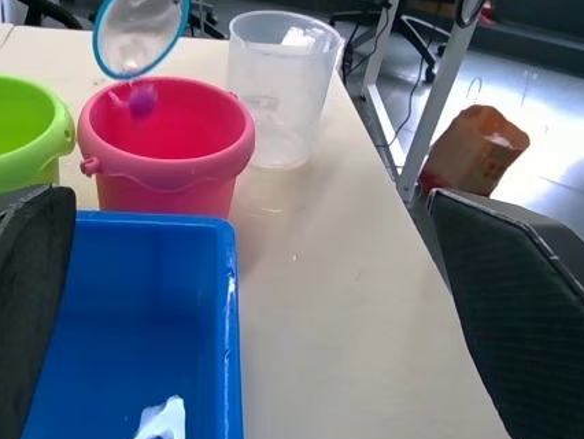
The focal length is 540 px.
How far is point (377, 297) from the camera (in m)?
0.364
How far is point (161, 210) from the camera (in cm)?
31.8
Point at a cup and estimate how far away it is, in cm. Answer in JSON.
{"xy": [281, 98], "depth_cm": 42.6}
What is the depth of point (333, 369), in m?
0.309
